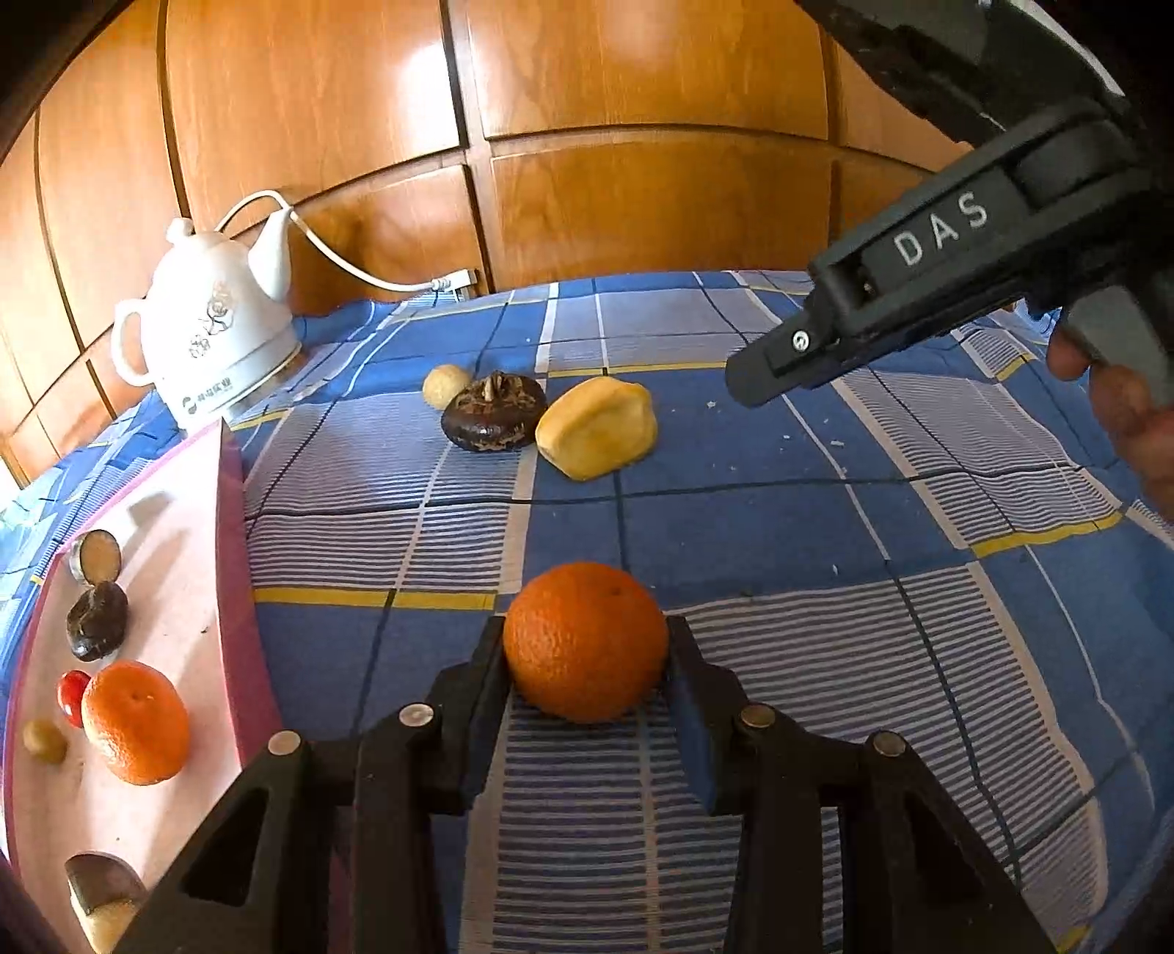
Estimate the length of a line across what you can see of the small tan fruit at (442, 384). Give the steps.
Real size ≈ 2.6 cm
Opposite edges: (424, 401), (462, 368)
Size in the image = √((462 − 424)² + (401 − 368)²) = 50 px
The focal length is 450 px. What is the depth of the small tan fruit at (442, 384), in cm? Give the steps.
Depth = focal length × real size ÷ size in the image = 450 × 2.6 ÷ 50 = 23.4 cm
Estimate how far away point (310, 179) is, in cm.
31.4
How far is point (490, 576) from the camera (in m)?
0.145
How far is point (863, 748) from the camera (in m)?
0.063
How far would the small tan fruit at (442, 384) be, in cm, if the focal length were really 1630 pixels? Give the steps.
Depth = focal length × real size ÷ size in the image = 1630 × 2.6 ÷ 50 = 84.8 cm
